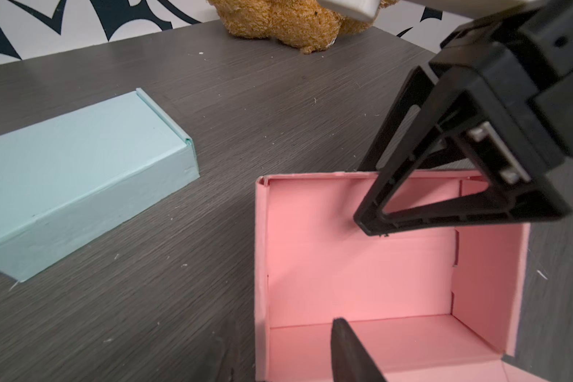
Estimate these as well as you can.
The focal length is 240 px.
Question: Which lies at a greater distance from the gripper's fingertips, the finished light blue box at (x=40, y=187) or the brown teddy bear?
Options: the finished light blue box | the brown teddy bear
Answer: the brown teddy bear

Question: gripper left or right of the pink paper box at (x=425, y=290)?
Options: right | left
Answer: left

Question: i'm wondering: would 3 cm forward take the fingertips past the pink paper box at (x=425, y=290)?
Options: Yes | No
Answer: No

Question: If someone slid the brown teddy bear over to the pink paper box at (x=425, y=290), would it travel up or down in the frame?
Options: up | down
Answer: down

